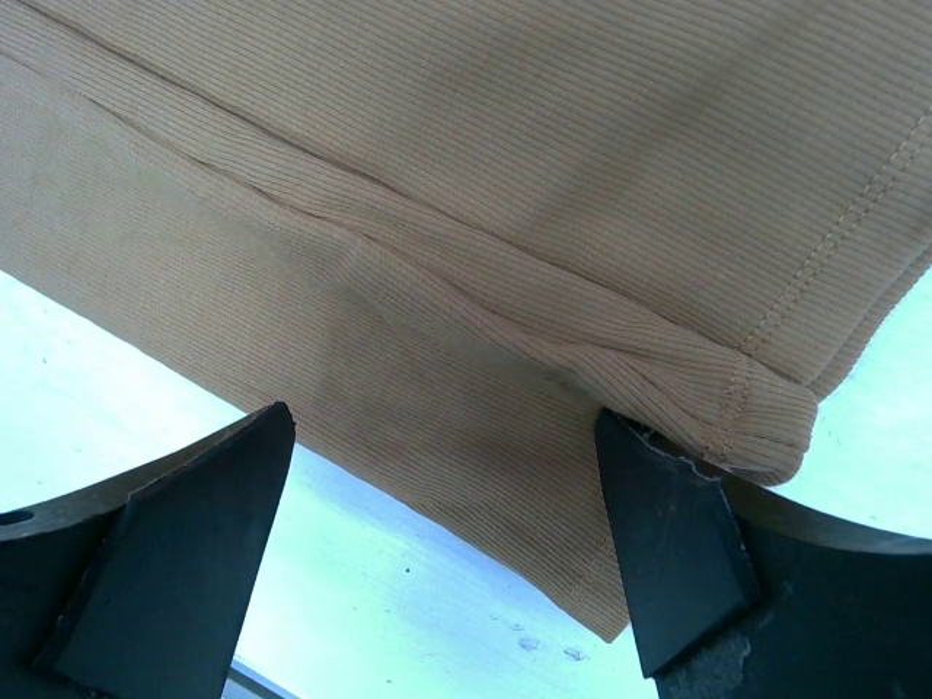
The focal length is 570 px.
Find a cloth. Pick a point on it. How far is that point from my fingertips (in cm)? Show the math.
Where the fingertips would meet: pixel (442, 421), depth: about 14.9 cm
Cloth: pixel (447, 226), depth: about 14.2 cm
Forward = object depth - fingertip depth = 14.2 - 14.9 = -0.7 cm
Right of the fingertips: about 0.2 cm
Down from the fingertips: about -4.9 cm
Straight-line distance = sqrt(forward^2 + right^2 + down^2) = sqrt((-0.7)^2 + 0.2^2 + (-4.9)^2) = 5.0 cm
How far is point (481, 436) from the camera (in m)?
0.160
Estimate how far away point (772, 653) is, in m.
0.066
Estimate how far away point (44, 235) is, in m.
0.179
